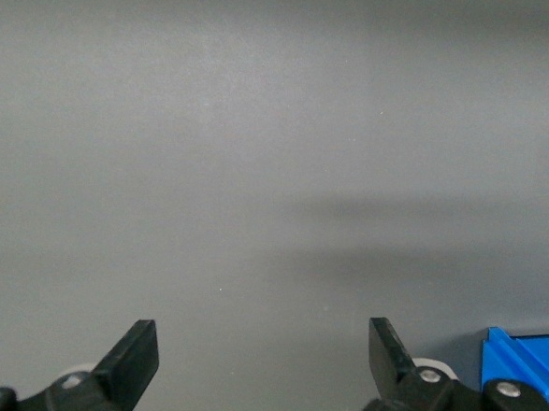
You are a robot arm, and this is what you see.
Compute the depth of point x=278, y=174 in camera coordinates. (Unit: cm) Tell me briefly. The depth of point x=278, y=174 is 49.6 centimeters.
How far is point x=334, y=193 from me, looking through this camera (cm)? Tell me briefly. The z-distance from the camera to point x=334, y=193 is 49.7 centimeters.
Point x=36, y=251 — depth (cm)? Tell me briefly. The z-distance from the camera to point x=36, y=251 is 54.3 centimeters.
